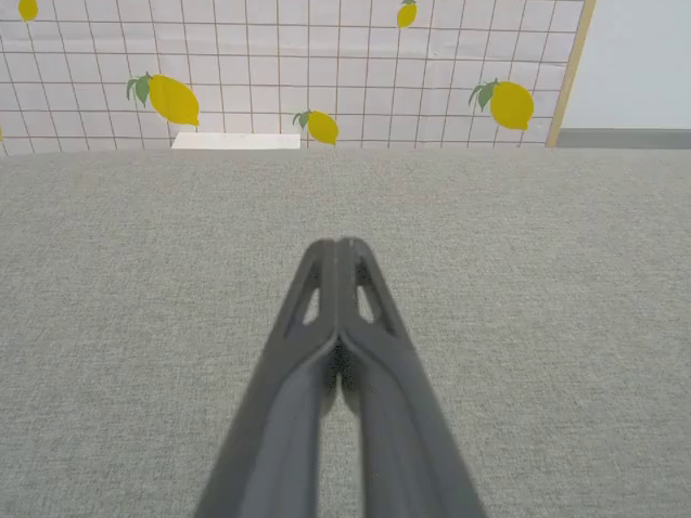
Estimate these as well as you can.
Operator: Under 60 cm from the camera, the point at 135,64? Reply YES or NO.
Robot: NO
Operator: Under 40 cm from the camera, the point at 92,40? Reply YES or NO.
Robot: NO
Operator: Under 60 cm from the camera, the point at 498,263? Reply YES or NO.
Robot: YES
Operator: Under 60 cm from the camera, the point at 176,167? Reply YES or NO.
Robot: YES
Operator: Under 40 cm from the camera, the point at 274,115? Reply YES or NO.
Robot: NO
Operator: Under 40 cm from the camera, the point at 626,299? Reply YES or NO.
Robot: YES
